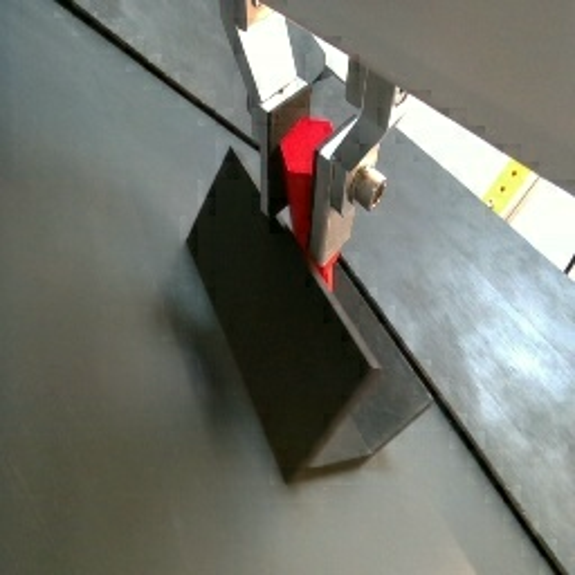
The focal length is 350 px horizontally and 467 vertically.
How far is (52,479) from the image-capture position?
0.083m

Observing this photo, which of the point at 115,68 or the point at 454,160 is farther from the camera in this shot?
the point at 454,160

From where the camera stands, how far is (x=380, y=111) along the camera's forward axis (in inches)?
3.85

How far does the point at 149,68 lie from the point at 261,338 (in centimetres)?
35.3

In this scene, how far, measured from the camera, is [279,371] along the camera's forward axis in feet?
0.467

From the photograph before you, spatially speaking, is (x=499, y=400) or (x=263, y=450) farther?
(x=499, y=400)

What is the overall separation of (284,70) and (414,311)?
28.3cm

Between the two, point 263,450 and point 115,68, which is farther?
point 115,68

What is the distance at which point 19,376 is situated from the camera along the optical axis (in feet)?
0.304

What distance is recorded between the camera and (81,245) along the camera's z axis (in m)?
0.141

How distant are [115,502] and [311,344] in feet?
0.244

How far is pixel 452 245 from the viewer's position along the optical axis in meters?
0.403

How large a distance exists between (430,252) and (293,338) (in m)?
0.312

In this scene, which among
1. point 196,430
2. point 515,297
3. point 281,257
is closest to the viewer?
point 196,430

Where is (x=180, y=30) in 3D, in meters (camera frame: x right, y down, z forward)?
(-0.120, -0.235, 0.421)

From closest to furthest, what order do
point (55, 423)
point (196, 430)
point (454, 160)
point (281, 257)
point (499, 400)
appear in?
point (55, 423)
point (196, 430)
point (281, 257)
point (499, 400)
point (454, 160)

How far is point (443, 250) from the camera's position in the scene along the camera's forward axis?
0.401m

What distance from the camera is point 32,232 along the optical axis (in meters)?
0.128

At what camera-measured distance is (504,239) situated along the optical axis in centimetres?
40.4

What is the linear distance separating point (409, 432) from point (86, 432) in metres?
0.206

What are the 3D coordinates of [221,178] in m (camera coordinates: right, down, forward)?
(-0.032, -0.045, 0.187)

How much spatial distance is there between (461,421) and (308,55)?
0.502 m

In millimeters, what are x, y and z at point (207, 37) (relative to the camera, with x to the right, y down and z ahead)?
(-94, -245, 450)
